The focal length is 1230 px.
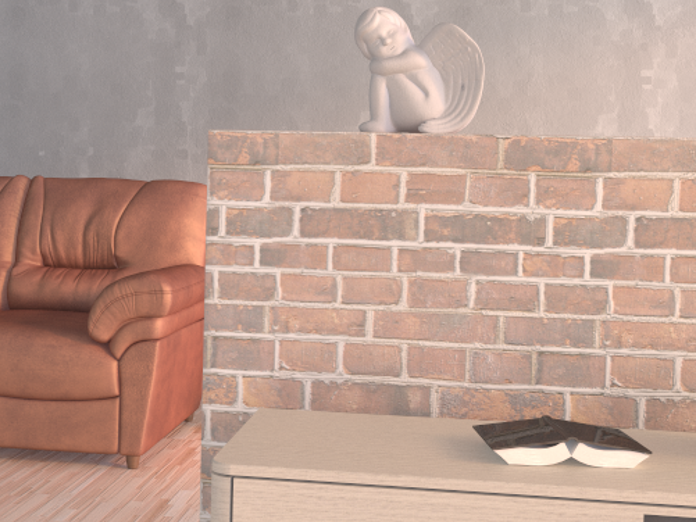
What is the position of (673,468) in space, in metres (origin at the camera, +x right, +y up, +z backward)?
(0.42, -0.27, -1.66)

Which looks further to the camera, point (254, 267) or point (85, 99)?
point (85, 99)

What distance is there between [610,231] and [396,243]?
333mm

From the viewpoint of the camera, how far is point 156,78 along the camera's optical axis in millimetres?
5718

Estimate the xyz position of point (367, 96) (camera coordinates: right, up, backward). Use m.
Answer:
(0.09, 0.75, -5.63)

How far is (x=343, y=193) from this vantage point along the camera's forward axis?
6.56ft

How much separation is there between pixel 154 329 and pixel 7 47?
2390mm

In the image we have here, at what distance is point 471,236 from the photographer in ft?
6.51

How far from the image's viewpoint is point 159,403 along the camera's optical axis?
4.14m

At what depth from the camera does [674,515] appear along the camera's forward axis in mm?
1529

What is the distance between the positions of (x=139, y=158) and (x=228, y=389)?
3857mm

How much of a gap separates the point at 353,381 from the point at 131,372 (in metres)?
2.14

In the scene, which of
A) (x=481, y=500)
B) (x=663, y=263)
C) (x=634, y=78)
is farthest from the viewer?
(x=634, y=78)

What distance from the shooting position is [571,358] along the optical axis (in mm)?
1983

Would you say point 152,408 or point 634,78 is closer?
point 152,408

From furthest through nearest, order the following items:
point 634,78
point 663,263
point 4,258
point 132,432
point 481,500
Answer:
point 634,78 → point 4,258 → point 132,432 → point 663,263 → point 481,500

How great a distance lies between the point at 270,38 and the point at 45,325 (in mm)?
2061

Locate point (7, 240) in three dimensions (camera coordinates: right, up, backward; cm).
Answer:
(-134, 8, -476)

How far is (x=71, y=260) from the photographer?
476 centimetres

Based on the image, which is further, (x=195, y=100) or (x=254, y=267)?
(x=195, y=100)

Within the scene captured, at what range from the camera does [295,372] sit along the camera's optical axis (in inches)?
79.8

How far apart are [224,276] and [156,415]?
7.24 feet

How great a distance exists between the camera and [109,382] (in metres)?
4.02
